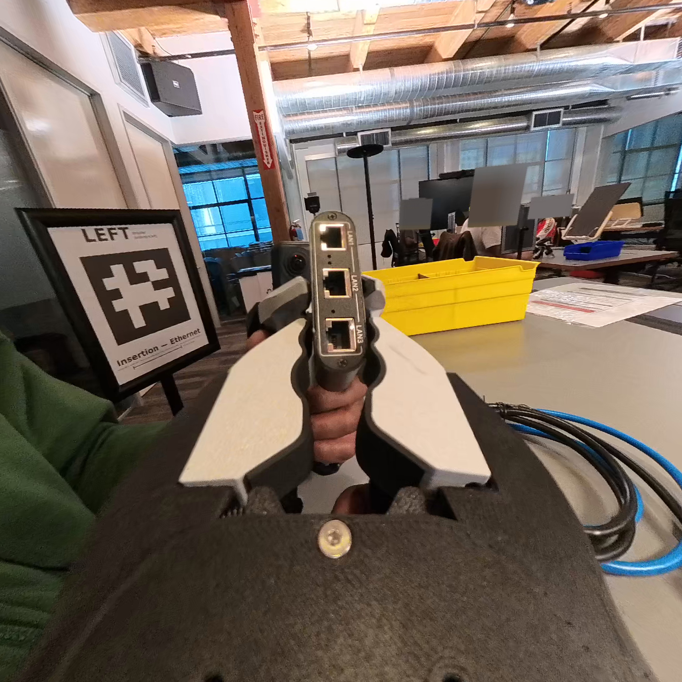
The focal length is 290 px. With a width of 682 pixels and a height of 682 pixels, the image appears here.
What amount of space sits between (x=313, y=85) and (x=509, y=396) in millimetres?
4986

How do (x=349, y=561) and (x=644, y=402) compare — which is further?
(x=644, y=402)

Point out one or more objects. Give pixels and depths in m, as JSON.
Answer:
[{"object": "yellow bin", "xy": [457, 295], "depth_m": 0.495}, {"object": "switch", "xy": [336, 295], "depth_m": 0.119}, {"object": "grey table", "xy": [553, 369], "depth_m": 0.359}]

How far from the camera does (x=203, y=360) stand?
3.042m

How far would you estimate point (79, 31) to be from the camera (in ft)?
7.368

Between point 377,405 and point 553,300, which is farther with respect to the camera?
point 553,300

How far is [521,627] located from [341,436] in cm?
17.3

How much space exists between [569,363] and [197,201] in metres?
5.901

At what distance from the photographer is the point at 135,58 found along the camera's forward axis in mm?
2974

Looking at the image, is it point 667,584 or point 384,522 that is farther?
point 667,584

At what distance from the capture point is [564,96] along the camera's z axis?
4671 mm

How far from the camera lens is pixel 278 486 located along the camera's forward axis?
0.070 metres

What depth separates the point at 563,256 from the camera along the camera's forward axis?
223.2 centimetres

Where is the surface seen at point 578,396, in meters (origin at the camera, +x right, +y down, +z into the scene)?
(0.252, 0.059, 0.303)

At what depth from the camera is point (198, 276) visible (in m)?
0.636

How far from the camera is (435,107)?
4.577 meters

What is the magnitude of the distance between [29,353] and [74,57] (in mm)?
2302

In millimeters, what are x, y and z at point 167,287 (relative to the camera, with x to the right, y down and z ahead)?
(-350, -108, 577)
